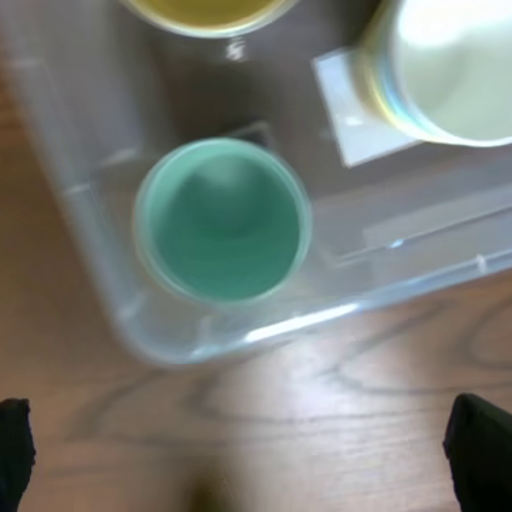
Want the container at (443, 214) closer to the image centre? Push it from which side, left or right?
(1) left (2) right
(2)
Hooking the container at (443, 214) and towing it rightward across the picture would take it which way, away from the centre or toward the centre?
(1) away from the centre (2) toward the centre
(1)
